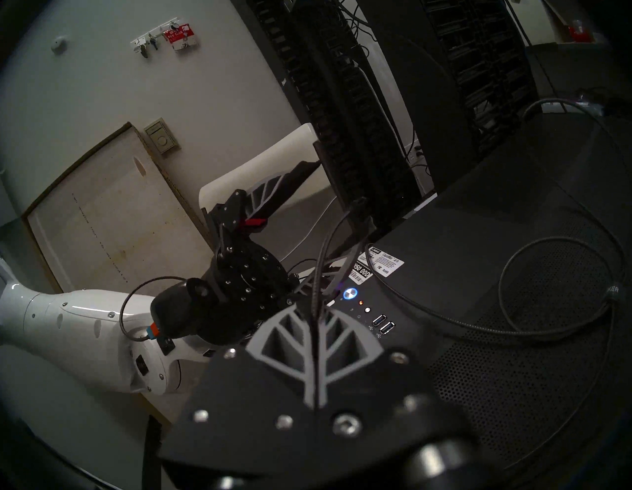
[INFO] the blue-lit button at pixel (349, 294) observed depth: 28.7 cm
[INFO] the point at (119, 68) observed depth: 72.2 cm
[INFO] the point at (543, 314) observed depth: 15.2 cm
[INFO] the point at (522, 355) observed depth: 14.1 cm
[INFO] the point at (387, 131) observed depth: 105.4 cm
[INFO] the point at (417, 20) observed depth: 32.4 cm
